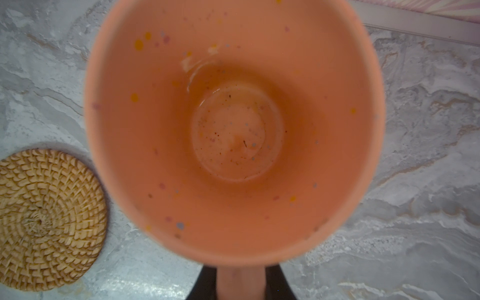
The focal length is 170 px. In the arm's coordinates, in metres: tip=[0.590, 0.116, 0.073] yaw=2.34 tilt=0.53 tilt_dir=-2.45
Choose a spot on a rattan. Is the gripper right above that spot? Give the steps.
Rattan: at (52, 202)
Where the gripper would land: (238, 213)
Gap right in the image ≈ -0.153 m
Gap up in the image ≈ 0.009 m
Image right, in the arm's axes = (cos(yaw), sin(yaw)) = (cos(2.34), sin(2.34)) = (-0.696, 0.718)
Image up, in the arm's axes = (-sin(yaw), cos(yaw)) = (-0.718, -0.696)
Move = gap right × image right + gap up × image up = -0.153 × (-0.696, 0.718) + 0.009 × (-0.718, -0.696) = (0.100, -0.116) m
Target = tip + move = (0.590, 0.116) + (0.100, -0.116) = (0.690, 0.000) m
Distance to move = √(0.100² + (-0.116)²) = 0.153 m
Lined up (within 0.02 m)? 0.153 ≥ 0.02, so no
